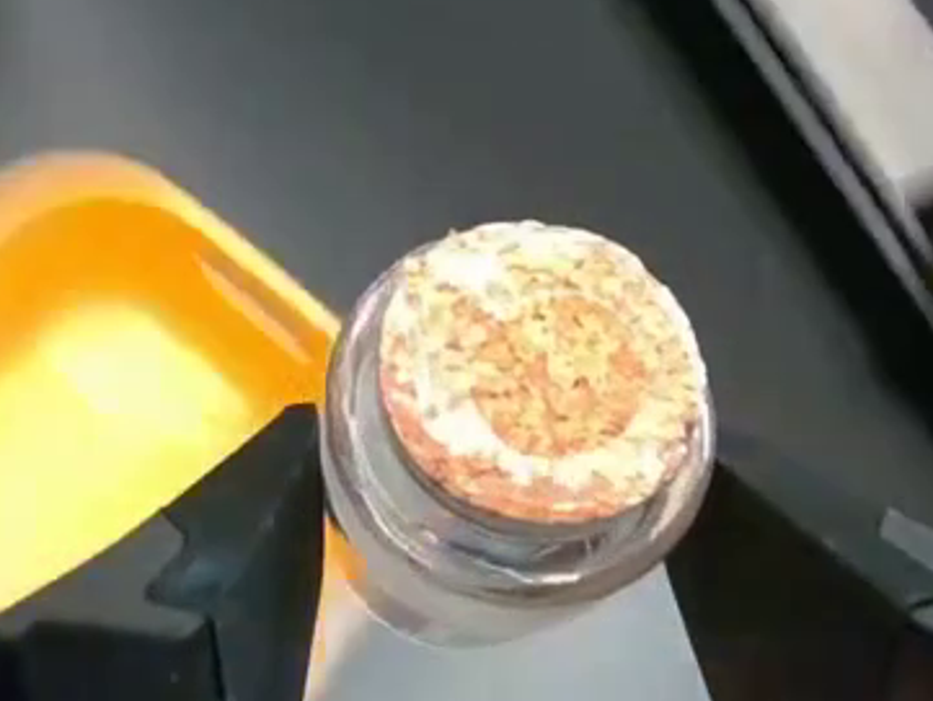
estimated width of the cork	31 mm
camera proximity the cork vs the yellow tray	the cork
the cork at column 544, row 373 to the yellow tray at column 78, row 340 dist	179 mm
